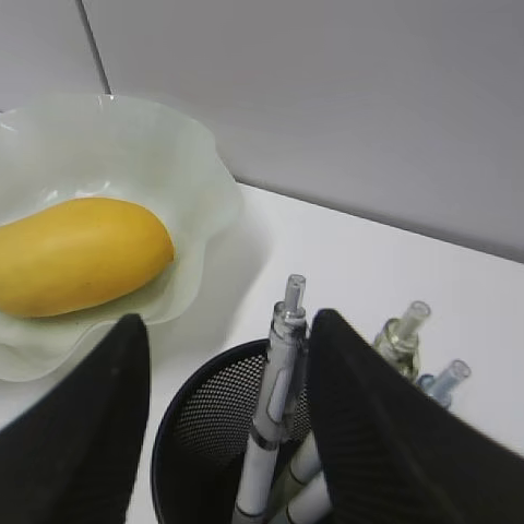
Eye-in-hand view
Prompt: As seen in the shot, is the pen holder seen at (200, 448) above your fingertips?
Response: no

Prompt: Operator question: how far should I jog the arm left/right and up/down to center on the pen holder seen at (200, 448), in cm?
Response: 1.0 cm to the left; 8.0 cm down

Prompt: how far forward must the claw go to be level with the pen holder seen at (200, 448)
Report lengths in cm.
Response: around 5.1 cm

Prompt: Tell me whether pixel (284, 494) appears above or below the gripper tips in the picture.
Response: below

